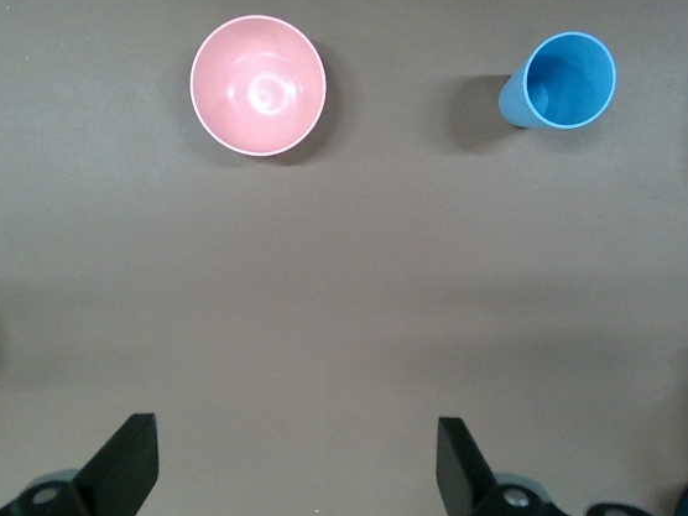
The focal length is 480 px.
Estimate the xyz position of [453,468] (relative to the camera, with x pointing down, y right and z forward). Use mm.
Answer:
(56, 29, 129)

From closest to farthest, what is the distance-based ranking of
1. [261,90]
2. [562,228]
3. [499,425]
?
[261,90]
[562,228]
[499,425]

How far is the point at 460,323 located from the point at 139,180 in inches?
16.05

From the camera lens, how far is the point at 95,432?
58.3 cm

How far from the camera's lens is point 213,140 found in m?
0.532

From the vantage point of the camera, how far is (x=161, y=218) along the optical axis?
1.785 feet

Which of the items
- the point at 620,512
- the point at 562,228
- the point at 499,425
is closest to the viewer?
the point at 620,512

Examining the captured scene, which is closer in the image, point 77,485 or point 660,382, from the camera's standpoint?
point 77,485

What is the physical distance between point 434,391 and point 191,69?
466mm

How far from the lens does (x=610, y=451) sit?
598 millimetres

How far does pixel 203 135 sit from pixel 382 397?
1.221 ft

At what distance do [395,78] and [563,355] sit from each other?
1.248 ft

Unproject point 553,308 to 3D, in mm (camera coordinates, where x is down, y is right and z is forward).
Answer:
(60, 247, 569)

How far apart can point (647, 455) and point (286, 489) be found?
45.2cm

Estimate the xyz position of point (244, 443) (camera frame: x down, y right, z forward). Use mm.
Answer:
(229, -123, 588)

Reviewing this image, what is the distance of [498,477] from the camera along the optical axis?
23.64 inches

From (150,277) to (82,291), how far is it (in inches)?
3.29

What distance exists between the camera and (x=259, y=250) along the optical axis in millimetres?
552

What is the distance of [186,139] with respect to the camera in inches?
20.92

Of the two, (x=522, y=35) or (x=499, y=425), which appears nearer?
(x=522, y=35)

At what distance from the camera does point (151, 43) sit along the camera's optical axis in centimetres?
51.5

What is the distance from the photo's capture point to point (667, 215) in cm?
55.5

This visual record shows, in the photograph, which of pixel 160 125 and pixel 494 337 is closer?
pixel 160 125
